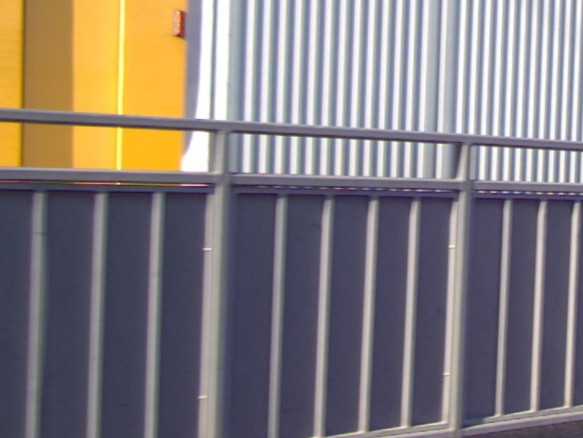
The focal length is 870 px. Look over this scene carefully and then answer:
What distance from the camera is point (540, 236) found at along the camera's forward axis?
8.57 feet

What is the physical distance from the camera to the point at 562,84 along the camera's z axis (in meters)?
2.95

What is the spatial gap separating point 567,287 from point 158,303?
1245 mm

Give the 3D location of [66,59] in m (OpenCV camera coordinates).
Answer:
(-1.57, -1.10, 6.72)

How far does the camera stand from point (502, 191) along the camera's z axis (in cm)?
290

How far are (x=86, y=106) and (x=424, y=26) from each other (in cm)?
441

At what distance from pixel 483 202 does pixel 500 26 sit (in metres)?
0.67

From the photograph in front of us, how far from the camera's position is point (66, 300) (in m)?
2.19

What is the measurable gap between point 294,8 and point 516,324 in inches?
44.6

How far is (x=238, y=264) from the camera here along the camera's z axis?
7.66ft

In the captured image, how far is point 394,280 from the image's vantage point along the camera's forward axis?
8.18 ft

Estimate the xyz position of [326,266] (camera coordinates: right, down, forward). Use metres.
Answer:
(0.10, 0.12, 2.40)

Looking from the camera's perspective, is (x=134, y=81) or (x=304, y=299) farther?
(x=134, y=81)

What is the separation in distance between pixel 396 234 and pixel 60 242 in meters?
0.86

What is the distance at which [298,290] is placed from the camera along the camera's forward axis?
2.41 m

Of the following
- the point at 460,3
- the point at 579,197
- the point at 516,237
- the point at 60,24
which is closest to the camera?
the point at 516,237

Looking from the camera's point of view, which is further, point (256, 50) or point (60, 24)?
point (60, 24)

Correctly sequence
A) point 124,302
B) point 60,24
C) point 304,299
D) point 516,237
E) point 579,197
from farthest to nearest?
point 60,24 > point 579,197 > point 516,237 > point 304,299 > point 124,302

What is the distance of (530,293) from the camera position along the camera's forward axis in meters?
2.61

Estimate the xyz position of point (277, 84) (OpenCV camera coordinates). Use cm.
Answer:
(-4, -38, 262)

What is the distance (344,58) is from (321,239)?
60 centimetres

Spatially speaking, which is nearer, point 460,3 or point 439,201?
point 439,201

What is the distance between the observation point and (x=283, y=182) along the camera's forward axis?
8.70ft
